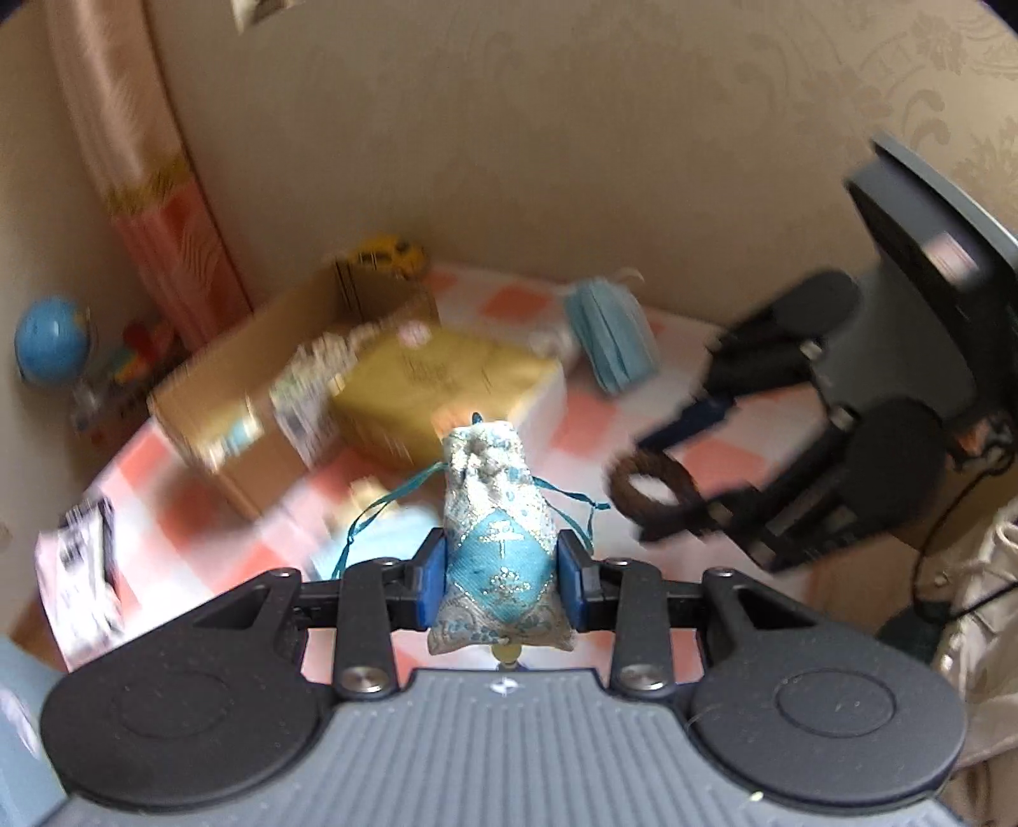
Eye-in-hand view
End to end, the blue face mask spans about 85 millimetres.
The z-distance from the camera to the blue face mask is 332 millimetres.
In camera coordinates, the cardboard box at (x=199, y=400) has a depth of 352 millimetres.
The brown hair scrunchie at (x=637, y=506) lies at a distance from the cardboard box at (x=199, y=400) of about 360 millimetres.
